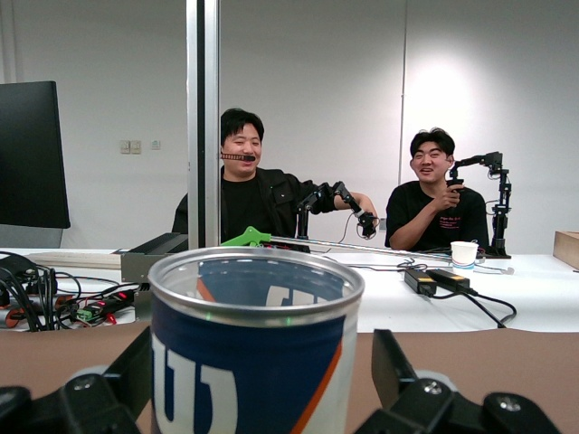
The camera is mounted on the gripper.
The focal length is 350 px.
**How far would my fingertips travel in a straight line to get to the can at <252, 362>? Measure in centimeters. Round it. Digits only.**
7

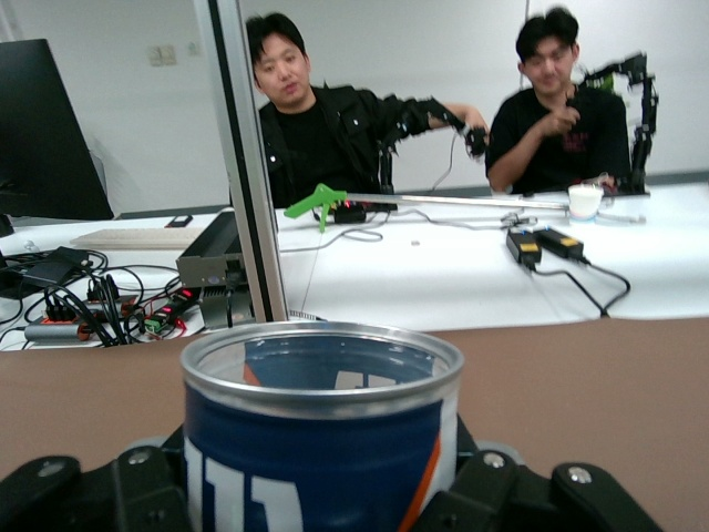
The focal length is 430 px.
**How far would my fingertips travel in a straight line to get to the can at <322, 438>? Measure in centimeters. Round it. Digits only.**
8

